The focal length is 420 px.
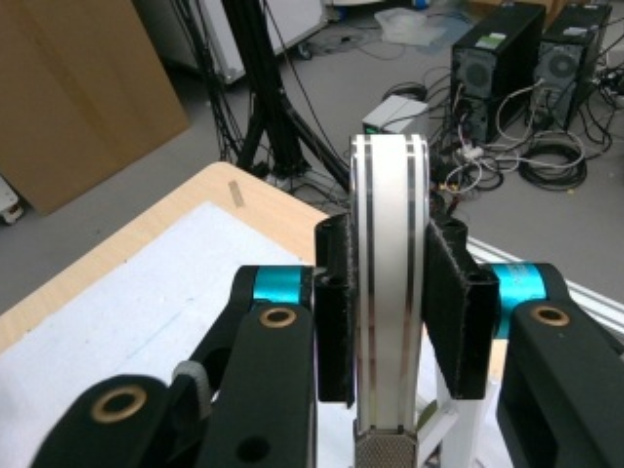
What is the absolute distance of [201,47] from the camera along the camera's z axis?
1192 mm

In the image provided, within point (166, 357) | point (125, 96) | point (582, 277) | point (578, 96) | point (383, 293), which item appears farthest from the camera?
point (125, 96)

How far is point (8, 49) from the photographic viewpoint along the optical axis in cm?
150.8

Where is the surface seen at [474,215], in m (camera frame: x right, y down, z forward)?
(0.519, -0.059, 1.310)

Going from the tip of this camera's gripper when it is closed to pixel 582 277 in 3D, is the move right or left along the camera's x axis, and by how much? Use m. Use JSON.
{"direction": "right", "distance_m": 0.711}

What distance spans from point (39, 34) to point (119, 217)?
0.688m

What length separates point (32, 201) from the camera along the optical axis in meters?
1.763

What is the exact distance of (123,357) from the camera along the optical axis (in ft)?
1.494

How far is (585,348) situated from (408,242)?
1.61 inches

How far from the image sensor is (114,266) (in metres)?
0.580

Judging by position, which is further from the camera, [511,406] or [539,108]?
[539,108]

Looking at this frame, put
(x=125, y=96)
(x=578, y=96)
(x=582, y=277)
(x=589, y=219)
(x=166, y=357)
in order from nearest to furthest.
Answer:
(x=166, y=357) → (x=582, y=277) → (x=589, y=219) → (x=578, y=96) → (x=125, y=96)

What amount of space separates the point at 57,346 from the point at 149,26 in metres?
2.053

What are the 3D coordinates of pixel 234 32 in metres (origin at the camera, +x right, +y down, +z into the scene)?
(-0.230, -0.611, 1.296)

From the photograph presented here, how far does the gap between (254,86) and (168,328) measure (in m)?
1.102

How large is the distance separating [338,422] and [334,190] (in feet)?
4.174

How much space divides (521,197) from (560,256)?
249mm

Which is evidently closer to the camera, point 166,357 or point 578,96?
point 166,357

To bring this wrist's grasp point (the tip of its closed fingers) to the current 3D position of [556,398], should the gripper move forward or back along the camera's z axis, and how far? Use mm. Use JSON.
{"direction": "back", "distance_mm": 58}

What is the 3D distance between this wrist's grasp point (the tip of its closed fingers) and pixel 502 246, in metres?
1.229

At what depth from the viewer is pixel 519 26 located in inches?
53.11

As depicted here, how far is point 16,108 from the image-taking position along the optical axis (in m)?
1.597

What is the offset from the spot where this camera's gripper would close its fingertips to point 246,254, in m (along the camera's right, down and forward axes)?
(-0.094, 0.016, 0.406)

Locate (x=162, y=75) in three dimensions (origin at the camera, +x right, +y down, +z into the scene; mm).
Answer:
(-651, -700, 1908)

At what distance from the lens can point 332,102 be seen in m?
1.962

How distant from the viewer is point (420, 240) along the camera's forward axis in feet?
0.301

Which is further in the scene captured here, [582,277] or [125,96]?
[125,96]
